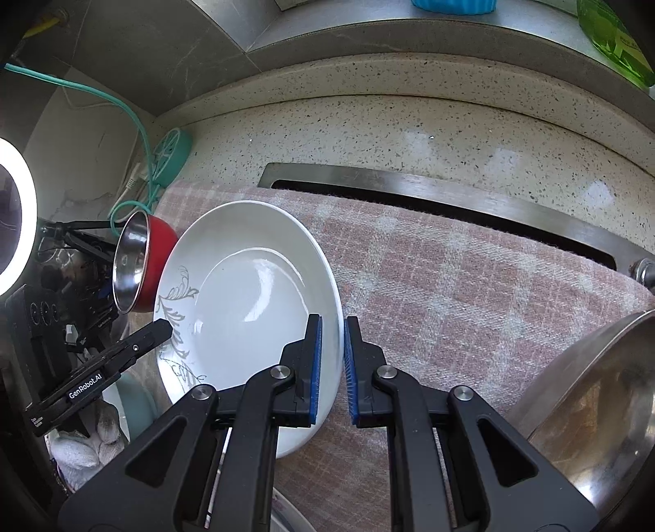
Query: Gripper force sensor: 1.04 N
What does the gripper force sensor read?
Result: The gripper force sensor reads 1.04 N.
Query: depth of point (489, 167)
Answer in a sentence.
Result: The camera is 16.5 centimeters from point (489, 167).
Query: Is the distance from the camera to the white leaf-print plate near (246, 303) greater than the distance to the pink plaid cloth near (471, 287)? Return a boolean.
Result: True
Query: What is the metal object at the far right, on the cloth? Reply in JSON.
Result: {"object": "metal bowl"}
Query: Kindly provide the distance between point (513, 269) and the white leaf-print plate near (246, 303). Tell me briefly.
Result: Roughly 18.5 centimeters.
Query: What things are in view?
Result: Plates, red cup, metal bowl, plaid cloth, cable, gripper, green bottle, countertop.
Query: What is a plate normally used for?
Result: A plate is normally used for serving and eating food.
